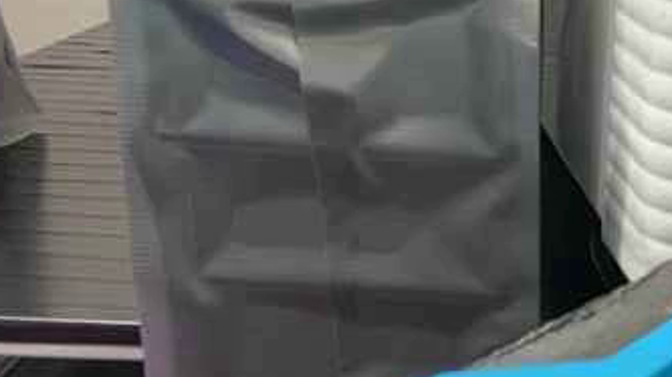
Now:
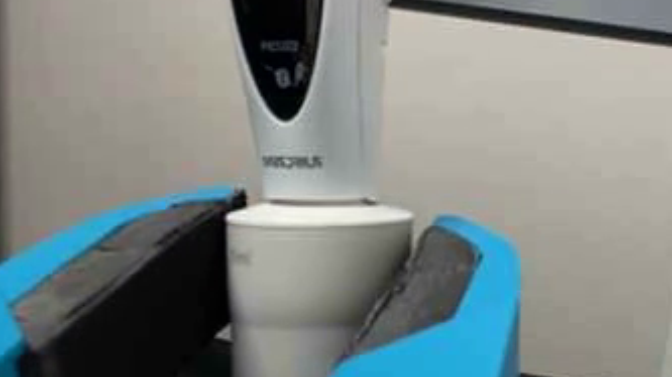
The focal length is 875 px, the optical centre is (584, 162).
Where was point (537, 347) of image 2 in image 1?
hidden
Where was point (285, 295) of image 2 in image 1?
out of view
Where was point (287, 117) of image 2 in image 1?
out of view
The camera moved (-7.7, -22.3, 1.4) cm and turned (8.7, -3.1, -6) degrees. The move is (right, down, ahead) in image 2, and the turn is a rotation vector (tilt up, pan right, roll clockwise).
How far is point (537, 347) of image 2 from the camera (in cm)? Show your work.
Same point in image 1: hidden, so can't triangulate
Depth: about 85.8 cm
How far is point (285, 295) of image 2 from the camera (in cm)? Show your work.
Same point in image 1: out of view, so can't triangulate
Depth: about 12.3 cm
